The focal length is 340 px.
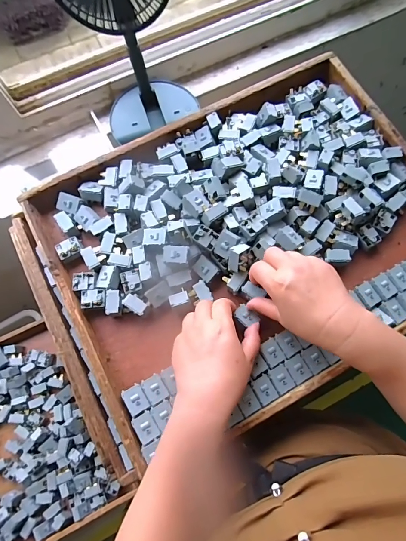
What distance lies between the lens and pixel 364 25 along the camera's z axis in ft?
2.220

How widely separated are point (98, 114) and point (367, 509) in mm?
711

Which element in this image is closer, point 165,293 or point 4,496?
point 165,293

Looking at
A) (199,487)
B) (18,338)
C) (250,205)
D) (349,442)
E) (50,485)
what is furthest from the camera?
(18,338)

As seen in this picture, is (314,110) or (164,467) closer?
(164,467)

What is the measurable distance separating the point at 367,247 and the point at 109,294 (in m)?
0.330

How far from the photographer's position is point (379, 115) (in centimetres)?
44.7

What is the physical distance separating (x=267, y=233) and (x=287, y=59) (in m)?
0.458

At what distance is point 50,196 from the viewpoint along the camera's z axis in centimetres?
47.8

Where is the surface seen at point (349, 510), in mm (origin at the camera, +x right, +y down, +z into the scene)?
(109, 177, 229)

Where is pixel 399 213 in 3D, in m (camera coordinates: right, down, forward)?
(0.267, -0.076, 0.431)

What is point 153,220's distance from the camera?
1.448 feet

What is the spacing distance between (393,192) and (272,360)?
272 millimetres

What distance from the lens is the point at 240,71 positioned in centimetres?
67.1

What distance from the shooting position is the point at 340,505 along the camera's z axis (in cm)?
23.6

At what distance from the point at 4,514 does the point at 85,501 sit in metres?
0.152

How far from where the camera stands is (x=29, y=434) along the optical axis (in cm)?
67.9

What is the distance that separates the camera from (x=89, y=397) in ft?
1.393

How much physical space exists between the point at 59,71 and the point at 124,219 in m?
0.393

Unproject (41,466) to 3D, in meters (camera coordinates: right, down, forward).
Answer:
(-0.301, 0.373, 0.648)

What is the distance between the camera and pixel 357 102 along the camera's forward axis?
18.34 inches

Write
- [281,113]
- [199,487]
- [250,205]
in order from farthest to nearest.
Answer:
[281,113]
[250,205]
[199,487]

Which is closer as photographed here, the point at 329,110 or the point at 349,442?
the point at 349,442
